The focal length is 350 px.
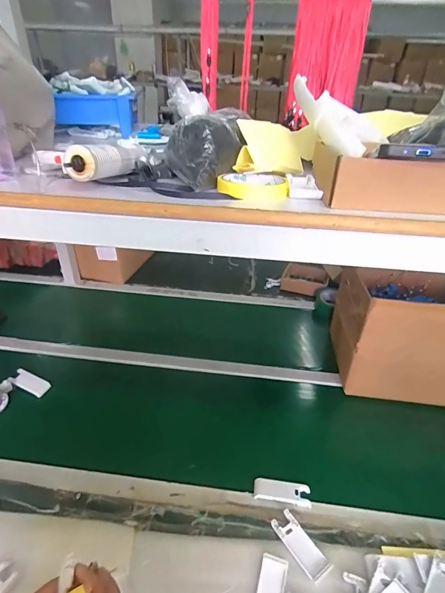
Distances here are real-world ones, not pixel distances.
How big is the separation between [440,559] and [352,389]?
0.360 metres

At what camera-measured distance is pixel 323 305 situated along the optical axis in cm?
115.9

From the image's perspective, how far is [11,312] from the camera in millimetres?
1175

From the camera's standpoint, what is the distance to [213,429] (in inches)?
32.82

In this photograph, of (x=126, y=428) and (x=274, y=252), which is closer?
(x=274, y=252)

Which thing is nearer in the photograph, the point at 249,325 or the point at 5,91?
the point at 5,91

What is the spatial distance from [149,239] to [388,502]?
2.314ft

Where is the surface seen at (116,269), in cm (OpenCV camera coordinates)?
(-38.0, -9.8, 124.3)

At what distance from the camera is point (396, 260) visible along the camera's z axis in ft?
1.260

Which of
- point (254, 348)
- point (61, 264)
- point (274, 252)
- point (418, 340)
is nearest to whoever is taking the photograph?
point (274, 252)

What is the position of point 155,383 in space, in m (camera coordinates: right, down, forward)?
(-0.172, 0.222, 0.892)

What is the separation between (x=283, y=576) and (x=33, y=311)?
1.038 m

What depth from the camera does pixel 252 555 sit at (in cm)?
56.3

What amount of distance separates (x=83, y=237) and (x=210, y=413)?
1.936 feet

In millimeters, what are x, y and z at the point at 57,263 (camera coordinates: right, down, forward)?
(-634, -127, 1334)

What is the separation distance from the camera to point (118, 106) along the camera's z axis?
78.6 cm

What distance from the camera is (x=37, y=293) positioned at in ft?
4.026

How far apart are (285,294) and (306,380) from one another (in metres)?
0.409

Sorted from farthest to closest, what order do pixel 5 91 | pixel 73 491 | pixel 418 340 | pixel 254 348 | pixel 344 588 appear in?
pixel 254 348
pixel 418 340
pixel 73 491
pixel 5 91
pixel 344 588

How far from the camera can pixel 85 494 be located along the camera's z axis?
0.639 m

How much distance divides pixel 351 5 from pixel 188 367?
958 millimetres

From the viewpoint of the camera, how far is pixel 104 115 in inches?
30.93

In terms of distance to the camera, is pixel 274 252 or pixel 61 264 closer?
pixel 274 252
